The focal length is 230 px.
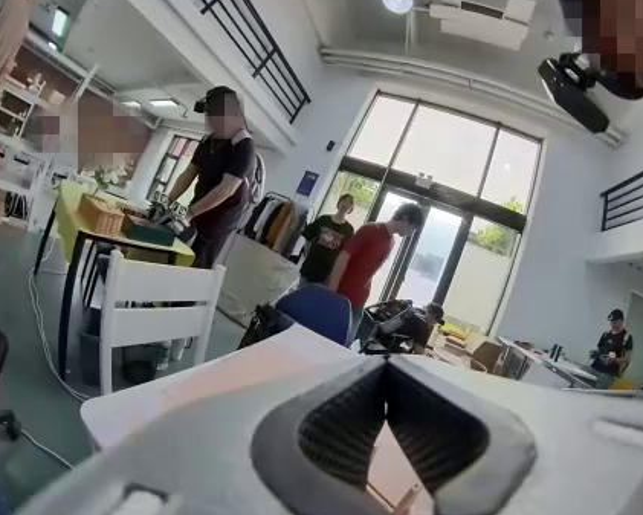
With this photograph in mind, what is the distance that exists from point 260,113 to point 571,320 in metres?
5.942

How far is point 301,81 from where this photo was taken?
3986 mm

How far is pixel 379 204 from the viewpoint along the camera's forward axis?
3.869 metres

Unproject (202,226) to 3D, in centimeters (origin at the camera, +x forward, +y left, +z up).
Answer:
(155.3, 81.0, 19.5)

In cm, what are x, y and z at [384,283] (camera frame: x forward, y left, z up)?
(373.4, -102.5, -44.4)

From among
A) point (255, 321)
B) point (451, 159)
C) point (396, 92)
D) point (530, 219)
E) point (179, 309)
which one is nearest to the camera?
point (179, 309)

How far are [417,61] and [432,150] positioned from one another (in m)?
1.713

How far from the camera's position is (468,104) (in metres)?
3.143

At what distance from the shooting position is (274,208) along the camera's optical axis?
12.277 ft

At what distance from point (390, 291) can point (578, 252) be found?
127.63 inches

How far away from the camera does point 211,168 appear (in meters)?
1.514

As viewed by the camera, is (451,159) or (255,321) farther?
(451,159)

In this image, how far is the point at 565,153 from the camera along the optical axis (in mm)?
2319

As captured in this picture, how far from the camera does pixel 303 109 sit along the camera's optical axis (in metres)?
4.351

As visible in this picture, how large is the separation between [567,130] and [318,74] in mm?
5221

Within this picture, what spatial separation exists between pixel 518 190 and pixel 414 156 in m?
2.001

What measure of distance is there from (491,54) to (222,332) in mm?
6133

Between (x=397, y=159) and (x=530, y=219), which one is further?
(x=397, y=159)

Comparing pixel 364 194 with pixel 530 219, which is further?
pixel 364 194

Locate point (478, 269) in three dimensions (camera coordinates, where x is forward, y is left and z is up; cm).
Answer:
(313.2, -250.0, -22.9)

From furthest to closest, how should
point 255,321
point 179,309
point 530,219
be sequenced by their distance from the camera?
1. point 530,219
2. point 255,321
3. point 179,309

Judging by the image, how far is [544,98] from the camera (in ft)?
6.983

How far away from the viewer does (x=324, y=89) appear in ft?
13.961
